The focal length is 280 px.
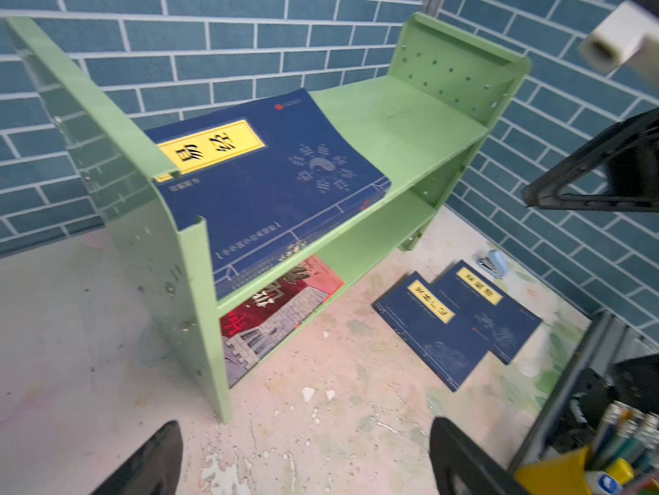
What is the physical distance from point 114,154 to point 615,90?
2.681ft

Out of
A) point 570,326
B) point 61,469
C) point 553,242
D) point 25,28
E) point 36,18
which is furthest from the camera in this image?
point 553,242

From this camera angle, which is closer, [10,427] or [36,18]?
[10,427]

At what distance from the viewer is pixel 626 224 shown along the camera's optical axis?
63.4 cm

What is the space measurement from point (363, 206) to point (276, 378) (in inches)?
11.47

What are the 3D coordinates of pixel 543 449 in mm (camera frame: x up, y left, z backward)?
(-296, -333, -444)

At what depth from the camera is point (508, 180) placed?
76.3 centimetres

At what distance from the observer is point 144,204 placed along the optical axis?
4.72 inches

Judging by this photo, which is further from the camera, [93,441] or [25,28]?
[93,441]

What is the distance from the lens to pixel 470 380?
1.617 feet

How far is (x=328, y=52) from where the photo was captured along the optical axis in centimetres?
65.1

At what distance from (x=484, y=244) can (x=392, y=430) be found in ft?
1.747

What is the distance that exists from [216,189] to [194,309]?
8.3cm

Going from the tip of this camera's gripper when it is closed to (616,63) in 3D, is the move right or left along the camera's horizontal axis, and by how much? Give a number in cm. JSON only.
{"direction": "right", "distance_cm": 20.7}

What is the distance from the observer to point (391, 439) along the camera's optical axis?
15.49 inches

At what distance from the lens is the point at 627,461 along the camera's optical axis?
12.29 inches

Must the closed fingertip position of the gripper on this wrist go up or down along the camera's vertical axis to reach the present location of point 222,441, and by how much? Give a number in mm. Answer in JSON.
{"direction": "down", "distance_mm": 180}

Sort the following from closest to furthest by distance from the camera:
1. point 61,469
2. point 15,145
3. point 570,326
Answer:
point 61,469 < point 15,145 < point 570,326

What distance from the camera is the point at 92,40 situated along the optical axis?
381mm

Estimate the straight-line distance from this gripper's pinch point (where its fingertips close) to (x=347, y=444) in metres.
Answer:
0.350

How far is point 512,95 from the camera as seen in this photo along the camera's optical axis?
0.438 m

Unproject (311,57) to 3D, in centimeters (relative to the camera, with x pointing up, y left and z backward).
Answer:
(37.6, 4.4, -62.8)

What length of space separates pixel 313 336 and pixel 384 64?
69.9 cm

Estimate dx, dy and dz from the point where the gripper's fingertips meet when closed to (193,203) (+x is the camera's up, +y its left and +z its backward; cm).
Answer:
(8.4, 8.1, -8.9)

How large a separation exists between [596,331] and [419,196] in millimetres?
480

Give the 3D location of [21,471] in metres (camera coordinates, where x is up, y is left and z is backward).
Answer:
(-0.237, 0.353, -0.265)

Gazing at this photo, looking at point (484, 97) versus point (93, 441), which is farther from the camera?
point (484, 97)
